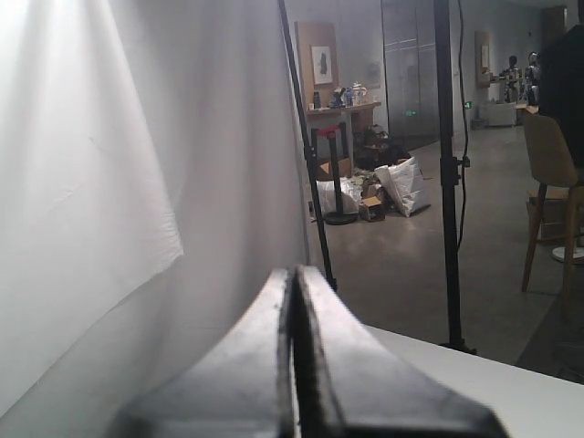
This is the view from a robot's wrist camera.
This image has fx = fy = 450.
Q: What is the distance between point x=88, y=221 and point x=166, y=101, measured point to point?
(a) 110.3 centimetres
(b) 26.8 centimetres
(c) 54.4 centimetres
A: b
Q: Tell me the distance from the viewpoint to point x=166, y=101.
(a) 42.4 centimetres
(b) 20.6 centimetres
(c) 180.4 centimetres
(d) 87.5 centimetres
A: d
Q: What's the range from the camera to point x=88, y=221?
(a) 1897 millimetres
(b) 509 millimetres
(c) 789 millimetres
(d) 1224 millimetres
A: c
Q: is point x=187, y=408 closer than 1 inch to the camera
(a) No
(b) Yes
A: a
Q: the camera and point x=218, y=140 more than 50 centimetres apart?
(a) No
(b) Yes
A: b
